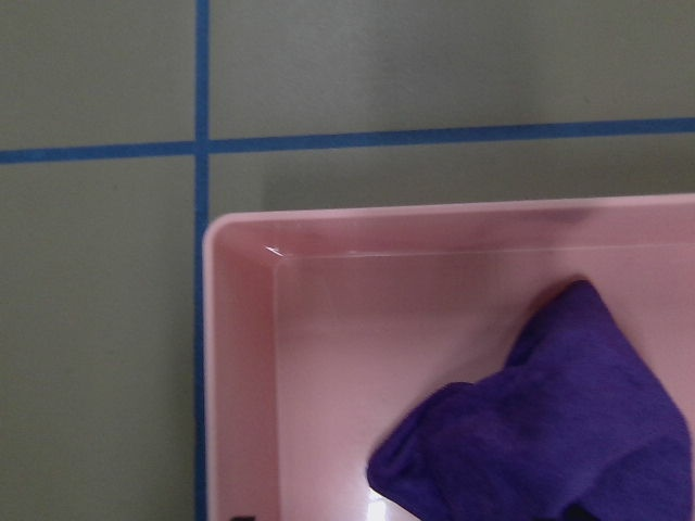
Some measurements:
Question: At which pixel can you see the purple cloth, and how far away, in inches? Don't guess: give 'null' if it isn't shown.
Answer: [544, 435], 10.9 in

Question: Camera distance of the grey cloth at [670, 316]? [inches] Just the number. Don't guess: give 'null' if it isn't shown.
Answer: null

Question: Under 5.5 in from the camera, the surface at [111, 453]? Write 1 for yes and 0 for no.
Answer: 0

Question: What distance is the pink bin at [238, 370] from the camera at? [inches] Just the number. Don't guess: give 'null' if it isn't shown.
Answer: 10.2

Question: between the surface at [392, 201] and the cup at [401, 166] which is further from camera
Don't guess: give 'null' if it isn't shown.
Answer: null

